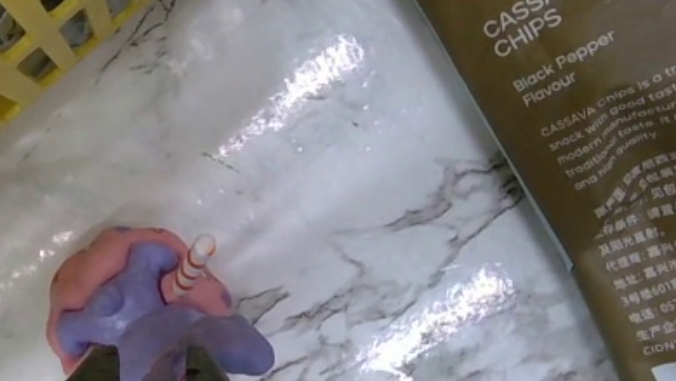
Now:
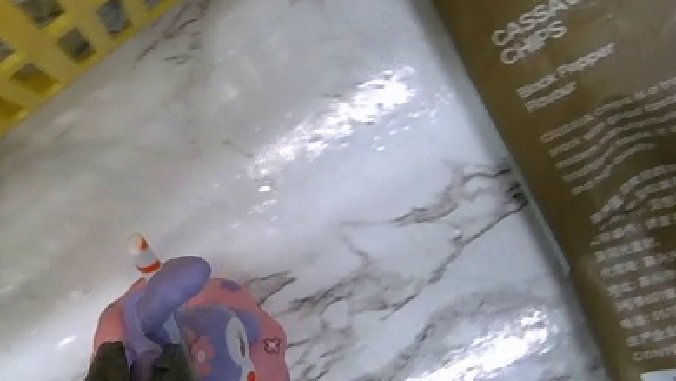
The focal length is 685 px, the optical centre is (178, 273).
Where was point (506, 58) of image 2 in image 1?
[499, 50]
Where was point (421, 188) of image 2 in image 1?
[413, 190]
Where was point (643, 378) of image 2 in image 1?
[654, 372]
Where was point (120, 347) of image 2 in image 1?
on the gripper
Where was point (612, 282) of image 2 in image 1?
[617, 276]
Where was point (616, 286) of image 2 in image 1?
[621, 279]
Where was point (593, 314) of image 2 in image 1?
[598, 308]
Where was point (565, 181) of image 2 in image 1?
[568, 176]
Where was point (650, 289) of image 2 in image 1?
[657, 281]
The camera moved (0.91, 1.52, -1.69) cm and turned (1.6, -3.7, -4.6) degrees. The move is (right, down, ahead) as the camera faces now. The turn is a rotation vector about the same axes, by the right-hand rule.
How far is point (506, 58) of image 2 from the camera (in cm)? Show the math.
Same point in image 1: (499, 50)
Lens distortion: small
With the camera's turn undone = (499, 50) rotated by (-1.6, 3.7, 4.6) degrees = (569, 93)
Disparity in x = 569 - 506 = 63 px
Pixels from centre = 569 - 178 = 391 px
Depth = (focal length · move right - pixels from centre · move ahead) / disparity = (685 · 0.91 - 391 · (-1.69)) / 63 = (623.35 - (-660.79)) / 63 = 1284.14 / 63 = 20.4 cm
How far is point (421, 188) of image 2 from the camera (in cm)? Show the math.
Same point in image 1: (413, 190)
Lens distortion: small
With the camera's turn undone = (413, 190) rotated by (-1.6, 3.7, 4.6) degrees = (468, 229)
Disparity in x = 468 - 421 = 47 px
Pixels from centre = 468 - 178 = 290 px
Depth = (focal length · move right - pixels from centre · move ahead) / disparity = (685 · 0.91 - 290 · (-1.69)) / 47 = (623.35 - (-490.1)) / 47 = 1113.45 / 47 = 23.7 cm
